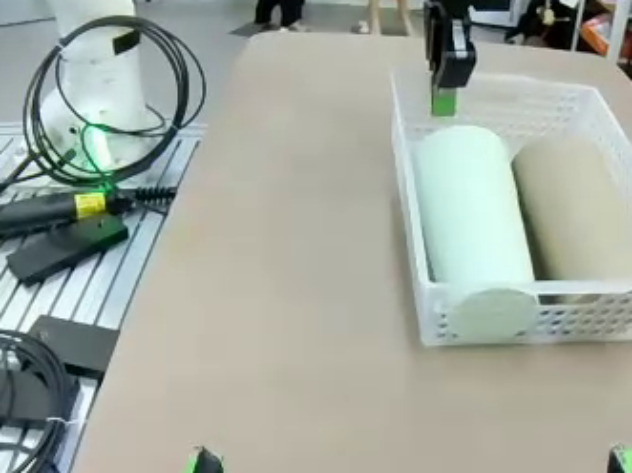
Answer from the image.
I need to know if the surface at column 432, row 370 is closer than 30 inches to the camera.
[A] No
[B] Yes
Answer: B
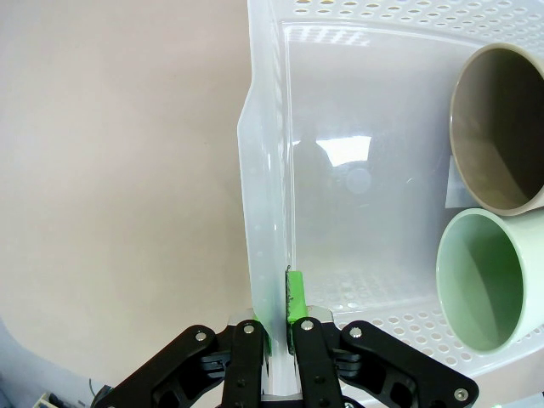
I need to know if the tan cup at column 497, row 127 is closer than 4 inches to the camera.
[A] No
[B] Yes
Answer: A
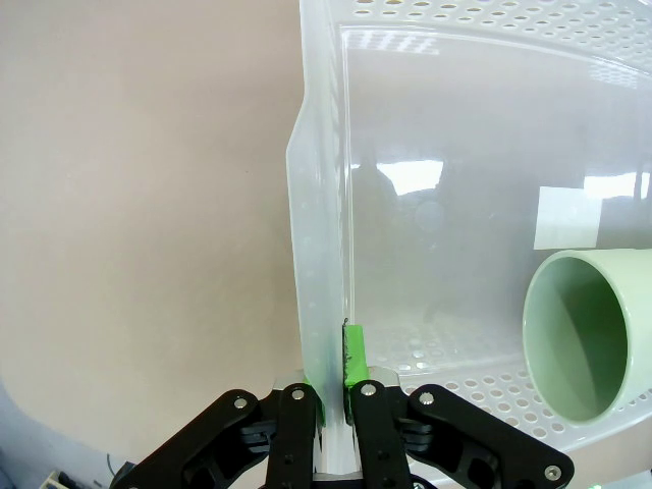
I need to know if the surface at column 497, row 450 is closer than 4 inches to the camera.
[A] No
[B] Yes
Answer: B
